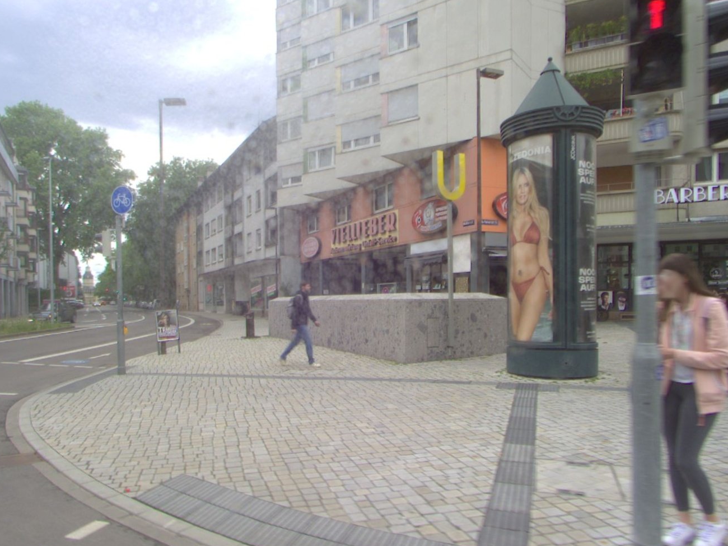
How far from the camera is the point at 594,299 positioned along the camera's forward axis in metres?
9.74

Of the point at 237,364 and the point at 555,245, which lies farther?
the point at 237,364

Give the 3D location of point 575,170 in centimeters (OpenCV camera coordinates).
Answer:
(350, -162, 959)

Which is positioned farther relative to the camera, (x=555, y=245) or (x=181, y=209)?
(x=181, y=209)

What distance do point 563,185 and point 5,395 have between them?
1009 cm

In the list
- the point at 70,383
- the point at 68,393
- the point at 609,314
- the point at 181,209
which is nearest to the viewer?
the point at 68,393

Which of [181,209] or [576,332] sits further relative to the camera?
[181,209]

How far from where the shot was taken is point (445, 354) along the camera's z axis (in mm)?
12278

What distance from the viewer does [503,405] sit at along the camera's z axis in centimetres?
758

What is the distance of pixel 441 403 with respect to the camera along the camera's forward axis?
25.1 ft

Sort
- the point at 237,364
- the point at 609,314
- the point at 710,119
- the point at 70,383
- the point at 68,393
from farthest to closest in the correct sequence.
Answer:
the point at 609,314 > the point at 237,364 > the point at 70,383 > the point at 68,393 > the point at 710,119

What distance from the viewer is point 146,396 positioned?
8662 mm

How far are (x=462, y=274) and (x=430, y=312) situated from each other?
32.9 feet

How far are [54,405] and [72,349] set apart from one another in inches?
390

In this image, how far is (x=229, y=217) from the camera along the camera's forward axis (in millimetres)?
50703

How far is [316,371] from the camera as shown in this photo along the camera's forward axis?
11.1 metres

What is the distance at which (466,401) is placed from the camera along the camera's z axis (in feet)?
25.6

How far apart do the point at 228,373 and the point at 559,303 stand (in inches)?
251

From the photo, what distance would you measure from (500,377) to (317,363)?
397 centimetres

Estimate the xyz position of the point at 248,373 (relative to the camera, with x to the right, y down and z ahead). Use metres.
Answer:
(-2.36, 1.97, 11.00)

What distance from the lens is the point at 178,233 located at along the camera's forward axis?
2978 inches

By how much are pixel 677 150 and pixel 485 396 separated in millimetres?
5563

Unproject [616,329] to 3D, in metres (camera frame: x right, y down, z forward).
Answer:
(8.66, 1.91, 19.70)
